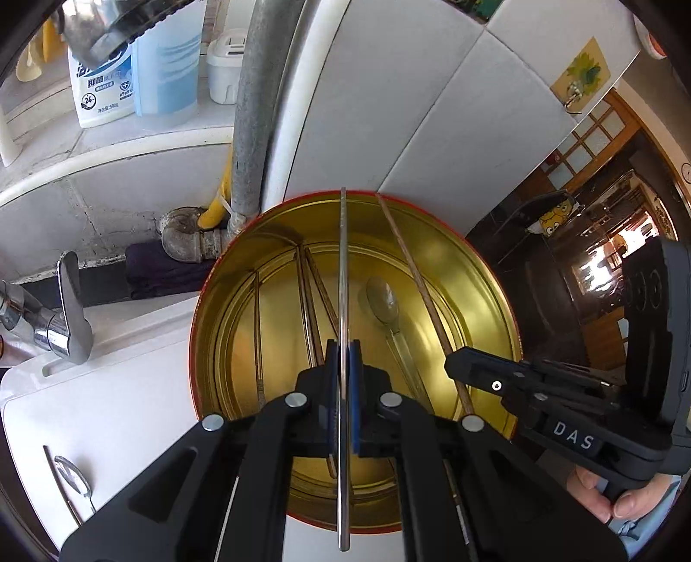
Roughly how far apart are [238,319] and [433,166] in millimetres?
223

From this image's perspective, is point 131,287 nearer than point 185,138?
No

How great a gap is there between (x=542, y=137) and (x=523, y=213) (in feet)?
4.878

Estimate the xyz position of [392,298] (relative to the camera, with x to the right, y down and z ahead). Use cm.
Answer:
(5.3, 1.6, 27.3)

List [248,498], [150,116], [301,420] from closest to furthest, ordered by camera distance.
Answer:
[248,498]
[301,420]
[150,116]

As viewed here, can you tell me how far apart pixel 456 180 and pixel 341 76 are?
0.551 feet

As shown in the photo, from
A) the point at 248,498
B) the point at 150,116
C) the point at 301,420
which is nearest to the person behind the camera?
the point at 248,498

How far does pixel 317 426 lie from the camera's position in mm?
72

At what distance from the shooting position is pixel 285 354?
221 millimetres

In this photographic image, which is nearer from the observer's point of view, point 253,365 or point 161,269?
point 253,365

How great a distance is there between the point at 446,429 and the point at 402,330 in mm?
198

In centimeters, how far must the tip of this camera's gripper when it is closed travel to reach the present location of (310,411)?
5.5

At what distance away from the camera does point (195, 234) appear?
9.79 inches

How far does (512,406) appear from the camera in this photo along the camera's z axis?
0.094 m

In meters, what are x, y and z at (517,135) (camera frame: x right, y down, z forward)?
(0.168, -0.141, 0.183)

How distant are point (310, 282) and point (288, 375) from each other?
9.4 centimetres

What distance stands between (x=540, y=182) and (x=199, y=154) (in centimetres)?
317.5

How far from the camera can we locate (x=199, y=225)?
9.94 inches

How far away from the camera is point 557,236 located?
205.9cm

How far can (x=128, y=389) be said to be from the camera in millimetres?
161

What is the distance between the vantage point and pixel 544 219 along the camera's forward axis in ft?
3.997

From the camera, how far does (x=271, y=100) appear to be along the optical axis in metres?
0.131

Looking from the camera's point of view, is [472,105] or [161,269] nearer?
[472,105]

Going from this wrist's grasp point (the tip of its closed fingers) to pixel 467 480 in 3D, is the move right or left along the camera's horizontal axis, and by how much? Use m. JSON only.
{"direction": "right", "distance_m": 0.034}

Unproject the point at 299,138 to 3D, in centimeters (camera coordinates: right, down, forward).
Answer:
(-2.8, -9.4, 15.3)

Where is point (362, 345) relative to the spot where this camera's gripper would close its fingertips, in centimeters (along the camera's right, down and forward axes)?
(2.0, 2.4, 11.6)

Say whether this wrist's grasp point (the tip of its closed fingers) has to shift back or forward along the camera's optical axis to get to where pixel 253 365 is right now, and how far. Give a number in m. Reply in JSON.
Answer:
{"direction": "forward", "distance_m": 0.078}
